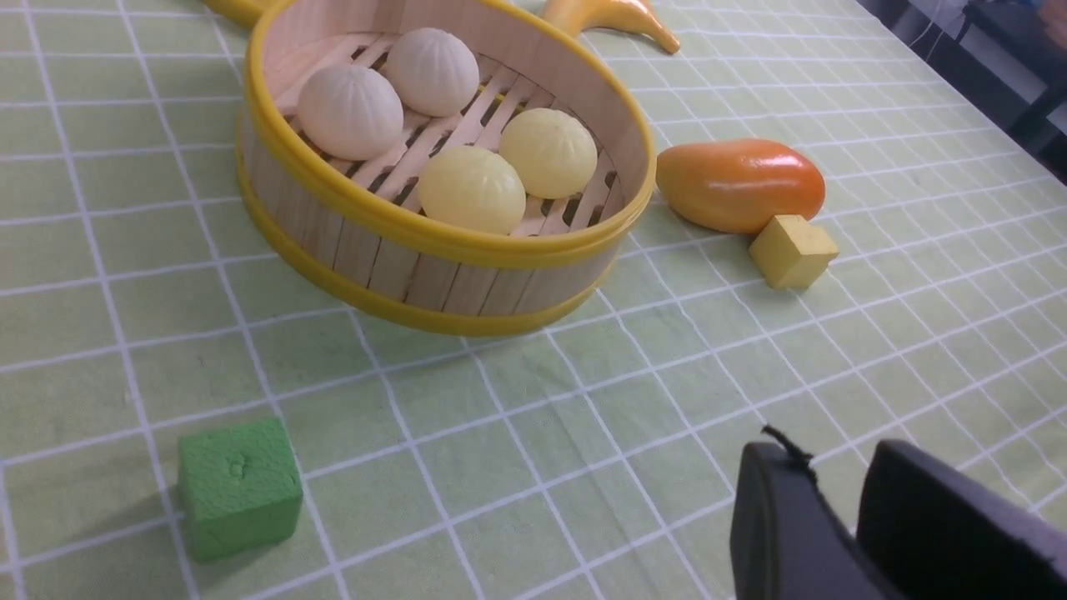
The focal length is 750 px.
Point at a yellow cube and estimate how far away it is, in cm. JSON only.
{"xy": [794, 251], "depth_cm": 48.1}
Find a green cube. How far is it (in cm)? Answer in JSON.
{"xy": [238, 476], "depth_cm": 26.1}
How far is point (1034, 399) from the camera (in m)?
0.535
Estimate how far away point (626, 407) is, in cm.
38.9
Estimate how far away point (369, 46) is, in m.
0.456
